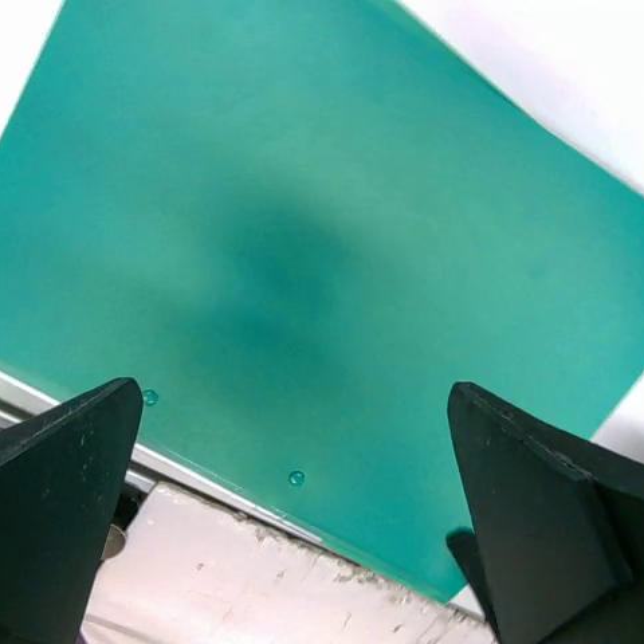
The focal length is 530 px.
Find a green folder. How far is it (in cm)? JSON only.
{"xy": [273, 211], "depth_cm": 25.2}
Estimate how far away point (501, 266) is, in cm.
27.3
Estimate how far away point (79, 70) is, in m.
0.222
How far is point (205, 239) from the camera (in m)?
0.254
